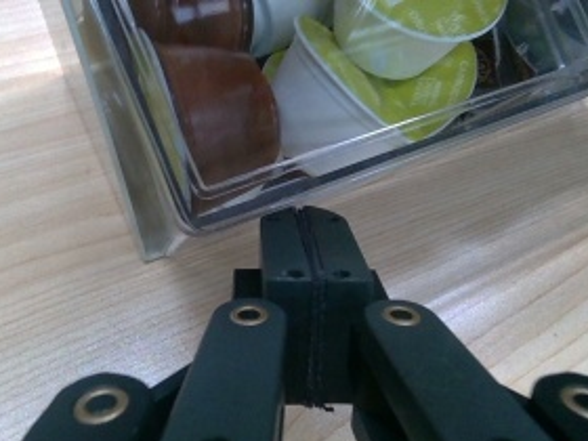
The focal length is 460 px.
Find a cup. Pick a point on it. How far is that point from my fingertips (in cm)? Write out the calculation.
Where the fingertips would meet: pixel (289, 232), depth ≈ 10.8 cm
Cup: pixel (397, 36), depth ≈ 12.5 cm
Forward = object depth - fingertip depth = 12.5 - 10.8 = 1.7 cm
Right of the fingertips ≈ 3.1 cm
Down from the fingertips ≈ -5.5 cm
Total distance = √(forward² + right² + down²) = √(1.7² + 3.1² + (-5.5)²) = 6.5 cm
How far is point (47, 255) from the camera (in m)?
0.178
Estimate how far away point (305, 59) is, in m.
0.126
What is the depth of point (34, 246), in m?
0.180
